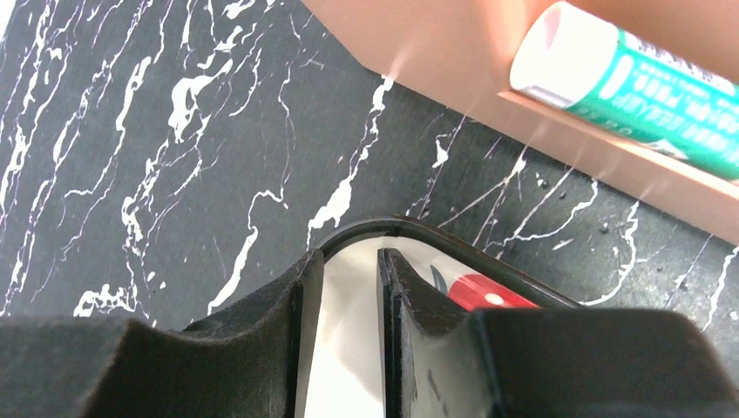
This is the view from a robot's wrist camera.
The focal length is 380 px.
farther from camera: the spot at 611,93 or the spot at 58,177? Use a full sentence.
In this photo, of the spot at 611,93 and the spot at 58,177, the more distant one is the spot at 58,177.

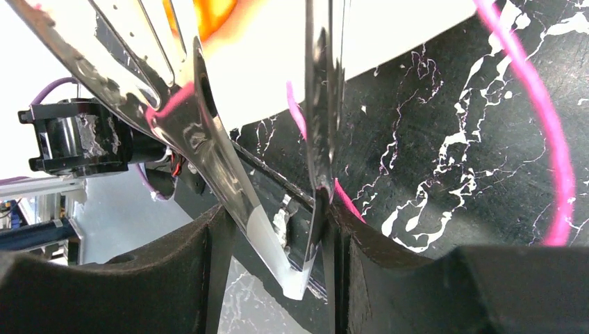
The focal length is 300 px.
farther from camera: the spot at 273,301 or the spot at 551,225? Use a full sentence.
In this photo, of the spot at 273,301 and the spot at 551,225, the more distant one is the spot at 273,301.

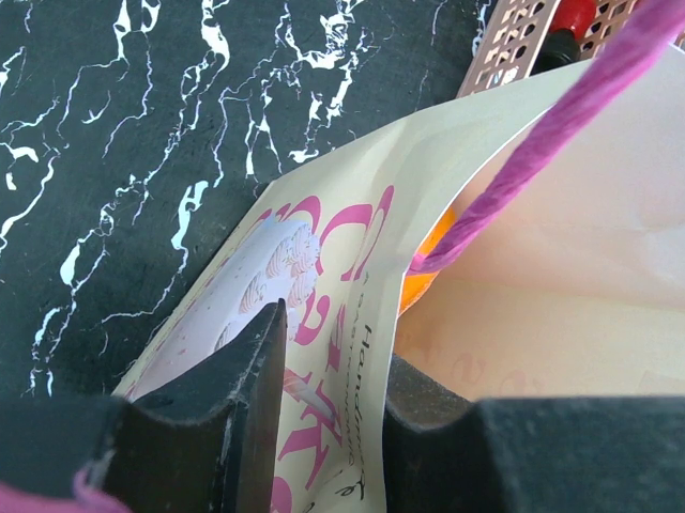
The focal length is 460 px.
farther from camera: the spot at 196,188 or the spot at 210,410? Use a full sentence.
In this photo, of the spot at 196,188 and the spot at 210,410, the more distant one is the spot at 196,188.

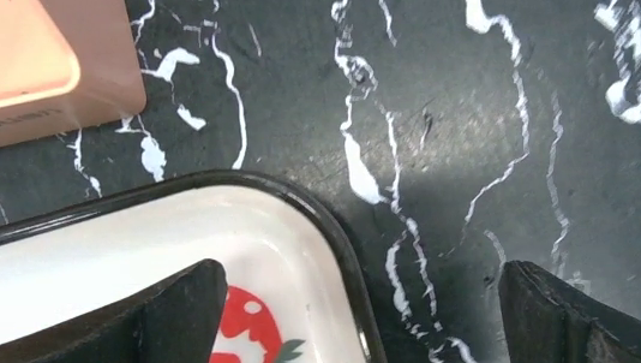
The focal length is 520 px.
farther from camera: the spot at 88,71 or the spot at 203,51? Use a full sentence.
In this photo, of the spot at 88,71 and the spot at 203,51, the more distant one is the spot at 203,51.

